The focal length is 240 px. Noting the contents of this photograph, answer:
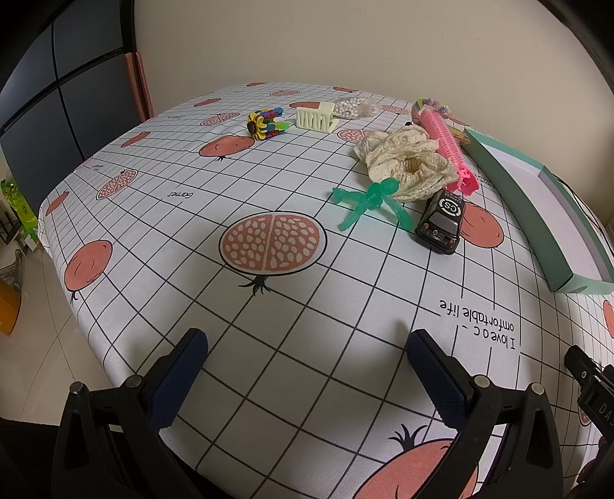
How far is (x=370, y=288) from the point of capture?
13.4 centimetres

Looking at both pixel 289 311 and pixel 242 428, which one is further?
pixel 289 311

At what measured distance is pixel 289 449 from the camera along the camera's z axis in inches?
3.17

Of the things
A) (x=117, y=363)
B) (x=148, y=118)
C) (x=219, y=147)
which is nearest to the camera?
(x=117, y=363)

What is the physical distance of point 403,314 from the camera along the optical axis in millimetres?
122

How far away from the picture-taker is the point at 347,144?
25.2 centimetres

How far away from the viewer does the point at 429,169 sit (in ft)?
0.564

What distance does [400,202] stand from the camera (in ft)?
0.589

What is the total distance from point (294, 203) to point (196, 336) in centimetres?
12.4

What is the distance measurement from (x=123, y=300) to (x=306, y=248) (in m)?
0.133

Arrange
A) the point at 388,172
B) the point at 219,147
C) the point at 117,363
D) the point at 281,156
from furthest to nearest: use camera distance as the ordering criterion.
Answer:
the point at 219,147 > the point at 281,156 > the point at 388,172 > the point at 117,363

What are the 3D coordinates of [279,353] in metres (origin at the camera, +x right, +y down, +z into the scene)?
(-0.013, 0.044, 0.110)

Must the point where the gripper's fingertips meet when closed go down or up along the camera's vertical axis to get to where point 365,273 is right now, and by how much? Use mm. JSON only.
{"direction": "up", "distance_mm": 29}

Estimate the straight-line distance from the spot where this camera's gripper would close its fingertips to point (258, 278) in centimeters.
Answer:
3.9

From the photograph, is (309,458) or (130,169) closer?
(309,458)

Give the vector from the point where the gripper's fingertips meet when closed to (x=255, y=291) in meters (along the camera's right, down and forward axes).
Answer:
(-0.028, -0.019, 0.002)

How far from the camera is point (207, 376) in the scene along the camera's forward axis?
0.101 metres

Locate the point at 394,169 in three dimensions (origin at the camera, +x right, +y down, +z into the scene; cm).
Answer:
(7.6, -8.2, 18.2)

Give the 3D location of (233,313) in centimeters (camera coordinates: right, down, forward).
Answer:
(-4.0, 2.7, 12.3)

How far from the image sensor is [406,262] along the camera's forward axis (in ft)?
0.475

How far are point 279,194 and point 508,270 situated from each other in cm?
20.3

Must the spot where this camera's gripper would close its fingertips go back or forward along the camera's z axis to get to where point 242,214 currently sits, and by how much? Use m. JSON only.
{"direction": "forward", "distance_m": 0.042}

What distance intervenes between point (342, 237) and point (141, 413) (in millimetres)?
147

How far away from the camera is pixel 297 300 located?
0.423 ft

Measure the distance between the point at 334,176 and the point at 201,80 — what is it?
1.009 meters

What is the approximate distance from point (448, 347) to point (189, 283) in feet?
0.519

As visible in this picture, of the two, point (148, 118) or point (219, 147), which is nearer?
point (219, 147)
